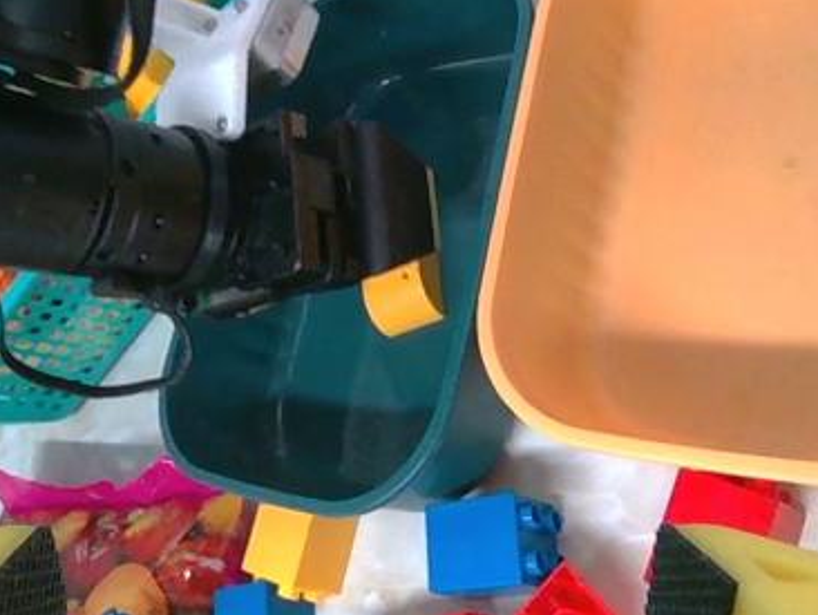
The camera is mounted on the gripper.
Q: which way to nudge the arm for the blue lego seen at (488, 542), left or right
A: I'd say right.
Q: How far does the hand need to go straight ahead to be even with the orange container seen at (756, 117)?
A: Still 25.8 centimeters.
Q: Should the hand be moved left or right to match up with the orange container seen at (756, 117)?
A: Should be right.
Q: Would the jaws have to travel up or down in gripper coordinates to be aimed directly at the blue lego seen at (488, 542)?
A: In the gripper's own frame, pointing straight at the blue lego seen at (488, 542) requires the gripper to move down.
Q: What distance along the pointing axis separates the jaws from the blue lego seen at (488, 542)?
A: 16.6 centimeters in the pointing direction.
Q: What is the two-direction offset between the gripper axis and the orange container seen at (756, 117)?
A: It's 15.7 centimeters to the right and 3.4 centimeters down.
